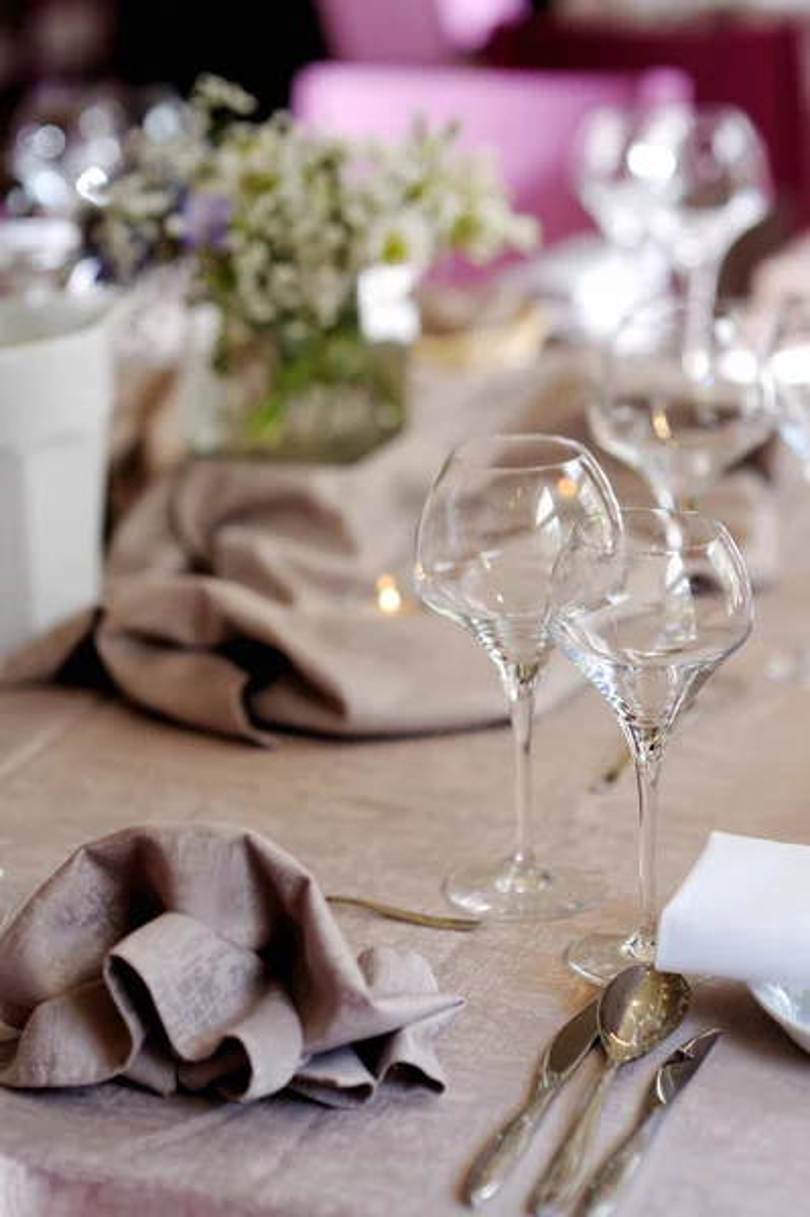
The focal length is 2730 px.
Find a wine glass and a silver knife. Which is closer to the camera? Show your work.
Wine glass: pixel (506, 613), depth ≈ 122.8 cm
Silver knife: pixel (532, 1108), depth ≈ 104.1 cm
Compare the depths: 104.1 < 122.8
Closer to the camera: silver knife
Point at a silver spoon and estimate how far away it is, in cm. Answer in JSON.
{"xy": [622, 1041], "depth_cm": 108.4}
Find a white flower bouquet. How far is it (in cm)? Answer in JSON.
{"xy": [297, 230], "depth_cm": 166.0}
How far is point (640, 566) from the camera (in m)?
1.106
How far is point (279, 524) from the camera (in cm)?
168.2
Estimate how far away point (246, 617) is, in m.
1.484
